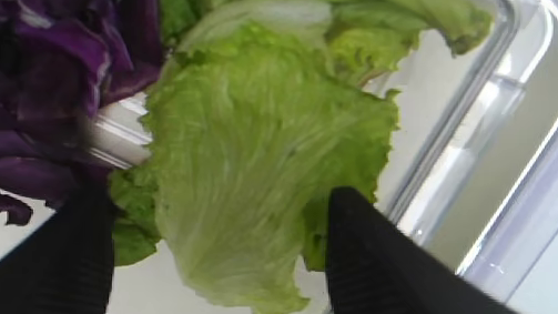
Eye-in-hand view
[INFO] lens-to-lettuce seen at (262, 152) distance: 6 inches.
